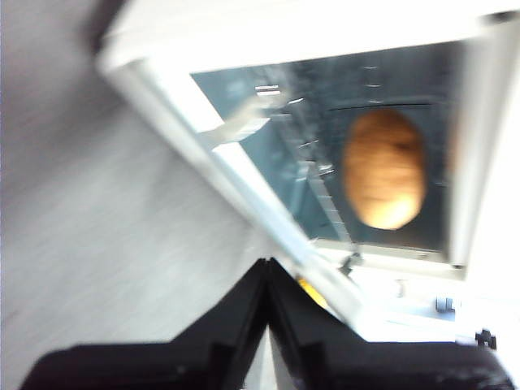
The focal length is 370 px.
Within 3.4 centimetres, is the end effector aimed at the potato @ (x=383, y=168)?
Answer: no
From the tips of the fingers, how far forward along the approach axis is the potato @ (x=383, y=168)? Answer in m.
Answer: 0.141 metres
